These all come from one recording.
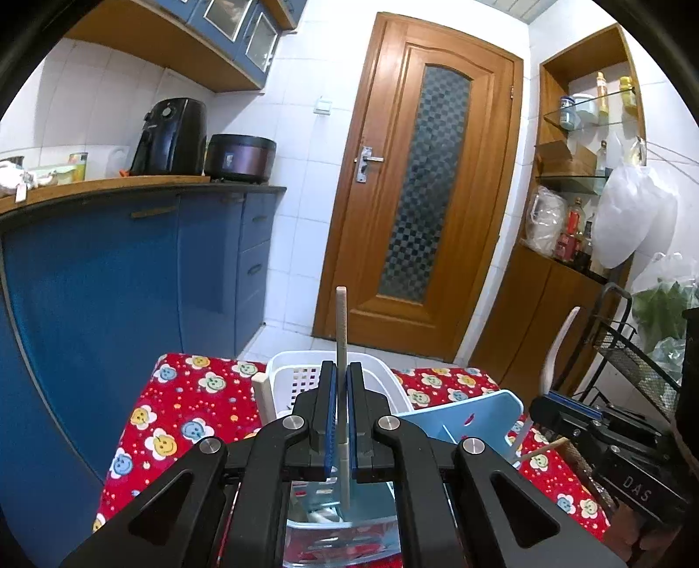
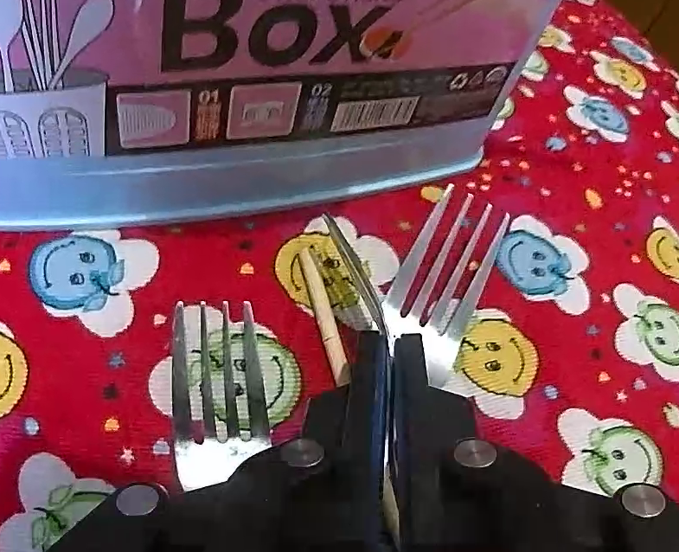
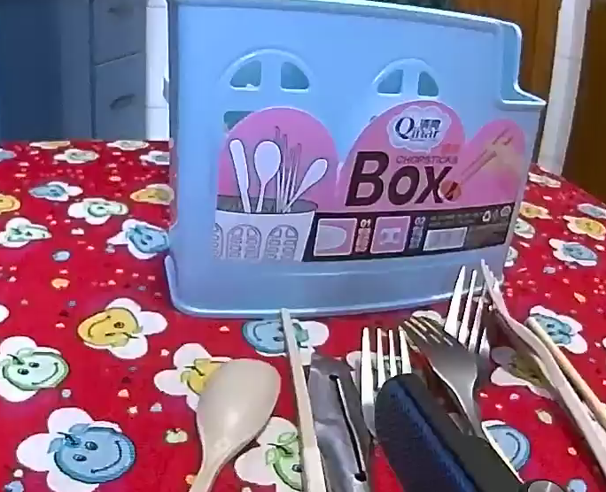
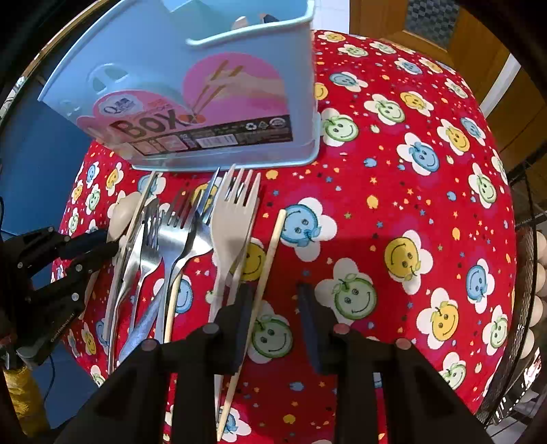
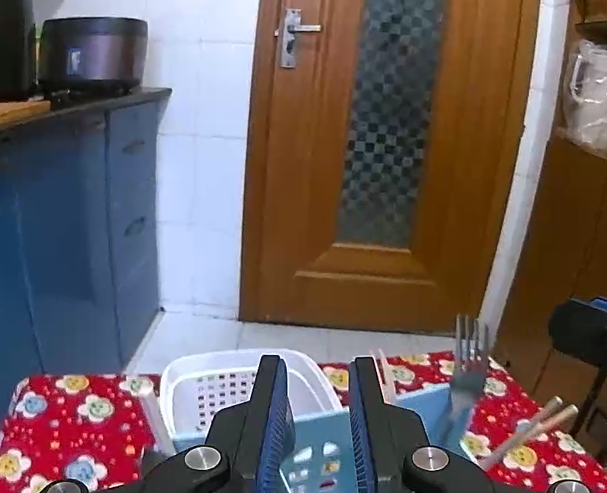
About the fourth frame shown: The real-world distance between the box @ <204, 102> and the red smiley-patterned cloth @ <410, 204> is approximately 144 mm.
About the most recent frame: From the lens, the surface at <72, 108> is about 780 mm away.
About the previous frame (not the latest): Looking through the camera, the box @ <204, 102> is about 85 mm away.
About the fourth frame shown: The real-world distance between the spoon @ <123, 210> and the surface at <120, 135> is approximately 83 mm.
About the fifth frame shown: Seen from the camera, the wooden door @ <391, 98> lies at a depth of 1354 mm.
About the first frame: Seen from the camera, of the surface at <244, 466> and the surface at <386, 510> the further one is the surface at <386, 510>.
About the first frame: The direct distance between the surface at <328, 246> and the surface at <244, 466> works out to 1323 mm.
